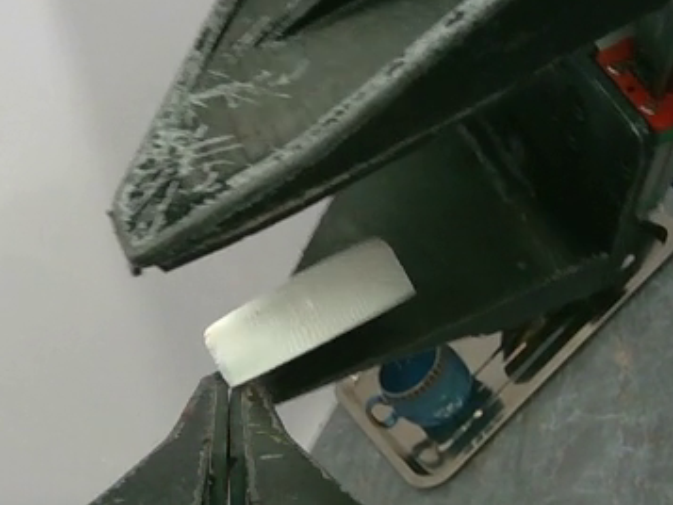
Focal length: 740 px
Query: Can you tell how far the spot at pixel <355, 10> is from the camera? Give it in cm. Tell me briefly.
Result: Roughly 10.9 cm from the viewpoint.
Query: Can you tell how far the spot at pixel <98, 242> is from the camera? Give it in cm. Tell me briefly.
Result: Roughly 76.3 cm from the viewpoint.
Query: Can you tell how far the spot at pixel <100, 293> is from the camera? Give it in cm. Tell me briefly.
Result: Roughly 75.7 cm from the viewpoint.
